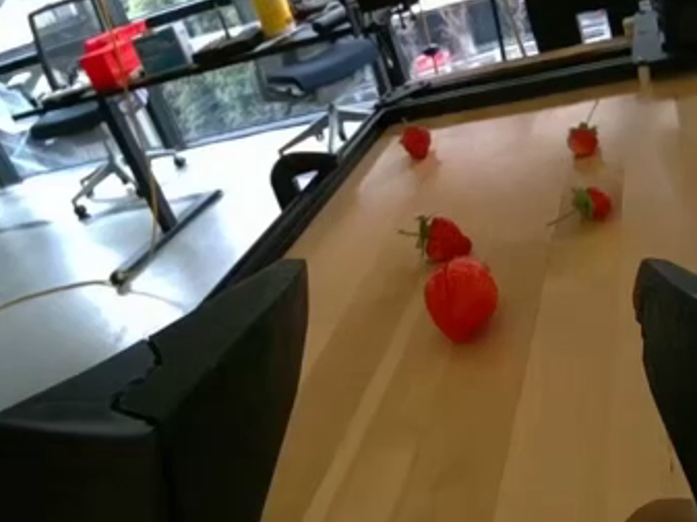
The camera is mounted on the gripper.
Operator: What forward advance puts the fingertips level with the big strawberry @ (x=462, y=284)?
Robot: 0.260m.
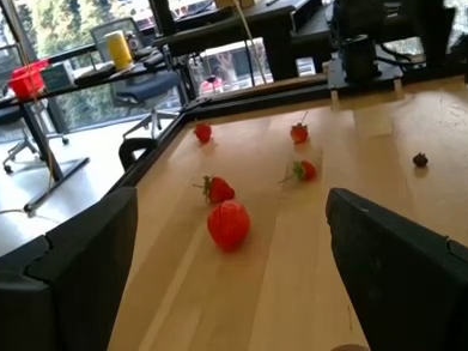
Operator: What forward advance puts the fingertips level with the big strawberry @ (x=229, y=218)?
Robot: 0.255m.
